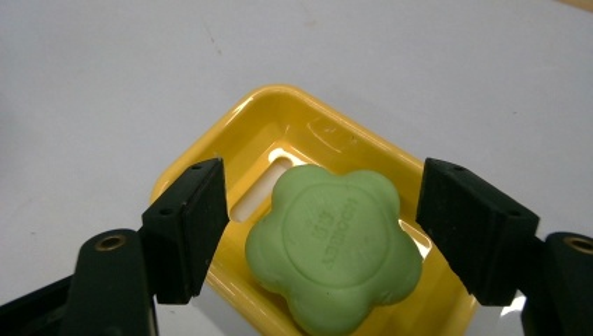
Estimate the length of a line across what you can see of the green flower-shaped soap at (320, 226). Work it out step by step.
True size ~ 5.8 cm
Endpoints: (286, 172), (374, 309)
Apparent size = sqrt((374 - 286)**2 + (309 - 172)**2) = 163 px
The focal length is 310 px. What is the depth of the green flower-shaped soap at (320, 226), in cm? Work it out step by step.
Distance = focal length * true size / apparent size = 310 * 5.8 / 163 = 11.0 cm
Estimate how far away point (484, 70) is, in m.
0.200
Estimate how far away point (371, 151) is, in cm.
14.0
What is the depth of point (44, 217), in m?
0.165
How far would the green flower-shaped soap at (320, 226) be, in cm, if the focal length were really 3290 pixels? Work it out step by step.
Distance = focal length * true size / apparent size = 3290 * 5.8 / 163 = 117.1 cm
